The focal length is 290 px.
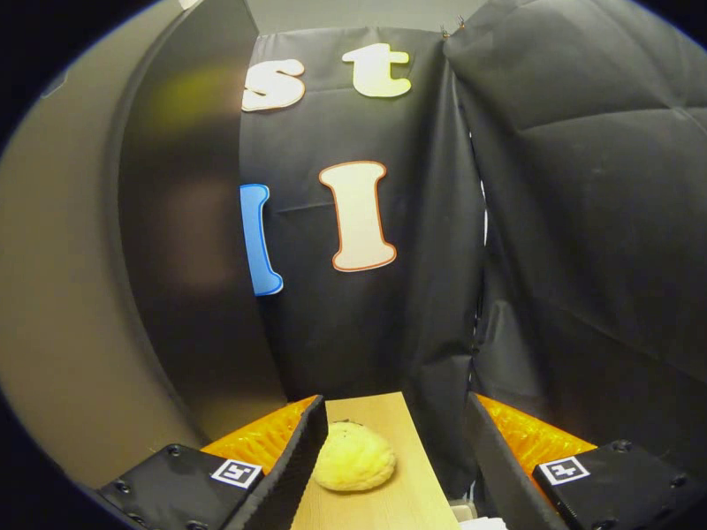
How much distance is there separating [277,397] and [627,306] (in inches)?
26.21

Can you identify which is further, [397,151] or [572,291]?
[397,151]

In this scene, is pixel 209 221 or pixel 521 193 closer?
pixel 209 221

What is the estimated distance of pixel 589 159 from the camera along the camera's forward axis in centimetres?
29.1

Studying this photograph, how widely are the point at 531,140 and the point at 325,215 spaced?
1.712 ft

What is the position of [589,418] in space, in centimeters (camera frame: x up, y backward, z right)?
(-32.9, -31.6, 43.7)

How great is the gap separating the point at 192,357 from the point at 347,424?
391 mm

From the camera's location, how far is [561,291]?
1.406 feet

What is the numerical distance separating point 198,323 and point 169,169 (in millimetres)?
210

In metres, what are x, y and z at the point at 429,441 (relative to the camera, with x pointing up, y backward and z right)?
(-0.684, -0.766, 0.237)

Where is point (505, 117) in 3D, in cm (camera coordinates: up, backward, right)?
(38.7, -48.8, 32.3)

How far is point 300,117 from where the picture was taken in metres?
0.680

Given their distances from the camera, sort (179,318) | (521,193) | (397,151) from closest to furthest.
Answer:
1. (179,318)
2. (521,193)
3. (397,151)

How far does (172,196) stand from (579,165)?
57.1 cm

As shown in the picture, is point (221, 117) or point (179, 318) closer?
point (179, 318)

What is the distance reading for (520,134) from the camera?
45.4cm

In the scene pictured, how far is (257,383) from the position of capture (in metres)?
0.447

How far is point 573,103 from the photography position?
0.282 meters

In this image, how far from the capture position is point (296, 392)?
0.755 m

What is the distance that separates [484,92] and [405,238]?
19.97 inches

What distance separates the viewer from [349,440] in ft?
1.427

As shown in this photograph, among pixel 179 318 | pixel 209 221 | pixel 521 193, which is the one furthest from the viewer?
pixel 521 193

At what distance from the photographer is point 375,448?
0.418 meters
